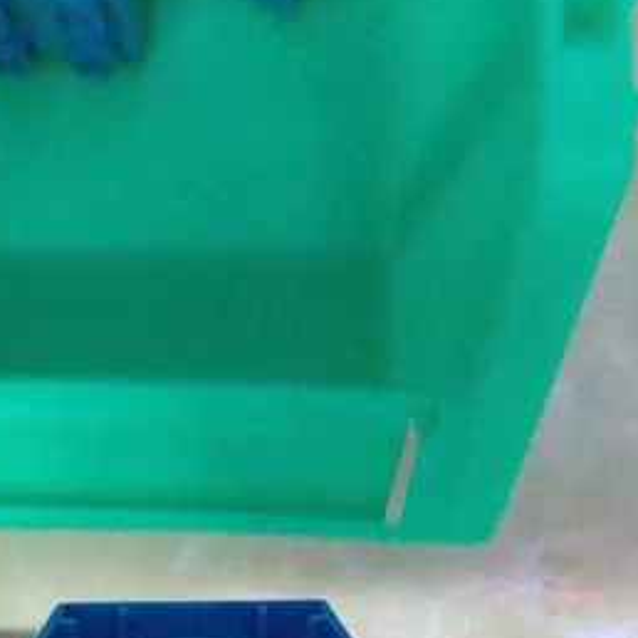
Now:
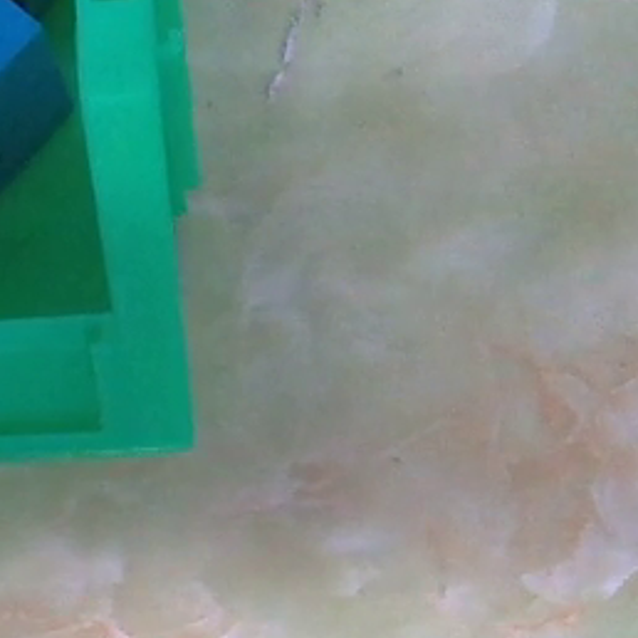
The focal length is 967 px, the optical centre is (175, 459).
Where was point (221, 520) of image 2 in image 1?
[459, 605]
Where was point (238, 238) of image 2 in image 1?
hidden
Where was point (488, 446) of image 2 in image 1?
out of view
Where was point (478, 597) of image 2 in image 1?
out of view
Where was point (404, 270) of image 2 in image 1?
out of view
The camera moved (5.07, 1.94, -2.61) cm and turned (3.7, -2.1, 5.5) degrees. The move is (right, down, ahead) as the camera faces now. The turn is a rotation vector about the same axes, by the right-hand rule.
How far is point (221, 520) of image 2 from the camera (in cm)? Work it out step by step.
Match in image 1: (459, 605)
Lens distortion: small
Corrected for the turn = (459, 605) rotated by (-3.7, 2.1, -5.5) degrees = (517, 641)
Parallax in x = 517 - 221 = 296 px
Pixels from centre = 517 - 175 = 342 px
Depth = (focal length * move right - pixels from centre * move ahead) / parallax = (967 * 5.07 - 342 * (-2.61)) / 296 = (4902.69 - (-892.62)) / 296 = 5795.31 / 296 = 19.6 cm
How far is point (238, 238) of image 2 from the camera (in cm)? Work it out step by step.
Match in image 1: hidden, so can't triangulate
Depth by eye: about 20.1 cm
